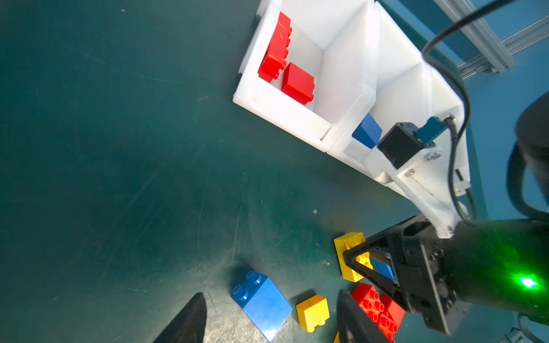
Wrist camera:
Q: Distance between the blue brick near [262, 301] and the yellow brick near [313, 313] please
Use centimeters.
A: 7.4
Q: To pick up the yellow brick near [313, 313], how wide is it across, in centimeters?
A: 3.4
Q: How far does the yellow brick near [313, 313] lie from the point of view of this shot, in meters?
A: 0.199
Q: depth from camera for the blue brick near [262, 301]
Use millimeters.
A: 159
